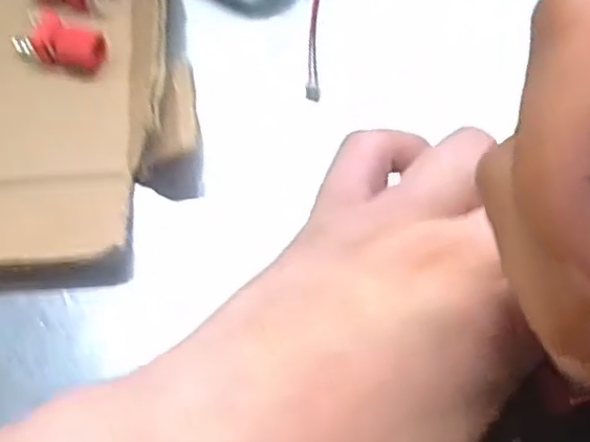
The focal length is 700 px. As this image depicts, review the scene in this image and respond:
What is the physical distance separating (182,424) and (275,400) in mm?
24

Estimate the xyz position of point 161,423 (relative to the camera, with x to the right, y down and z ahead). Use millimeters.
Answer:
(-34, 51, 174)

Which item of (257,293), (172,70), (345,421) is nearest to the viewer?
(345,421)

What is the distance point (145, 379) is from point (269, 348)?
34 millimetres

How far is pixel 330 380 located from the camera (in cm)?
17.1

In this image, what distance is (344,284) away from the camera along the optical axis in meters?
0.19

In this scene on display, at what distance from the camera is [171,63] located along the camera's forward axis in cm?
23.7

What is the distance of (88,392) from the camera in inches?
7.07

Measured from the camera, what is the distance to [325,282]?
188mm

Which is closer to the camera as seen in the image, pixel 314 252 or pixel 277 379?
pixel 277 379

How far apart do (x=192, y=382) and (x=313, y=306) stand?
37 millimetres

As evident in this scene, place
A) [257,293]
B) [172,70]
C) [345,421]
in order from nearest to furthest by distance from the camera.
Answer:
[345,421] → [257,293] → [172,70]

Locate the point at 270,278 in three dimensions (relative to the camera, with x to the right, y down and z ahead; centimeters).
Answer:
(-0.7, 1.6, 19.7)

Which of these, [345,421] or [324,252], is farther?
[324,252]

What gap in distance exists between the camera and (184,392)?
0.582ft

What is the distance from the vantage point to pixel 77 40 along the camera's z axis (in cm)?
25.3

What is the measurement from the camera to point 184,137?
231mm

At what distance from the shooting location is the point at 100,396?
0.585 feet

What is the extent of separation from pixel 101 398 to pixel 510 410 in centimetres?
11.3

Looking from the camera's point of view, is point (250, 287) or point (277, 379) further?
point (250, 287)

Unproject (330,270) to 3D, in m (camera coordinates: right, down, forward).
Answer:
(0.010, 0.014, 0.190)

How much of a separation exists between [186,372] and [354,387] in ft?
0.14

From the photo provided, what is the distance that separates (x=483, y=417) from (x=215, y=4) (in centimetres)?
20.3
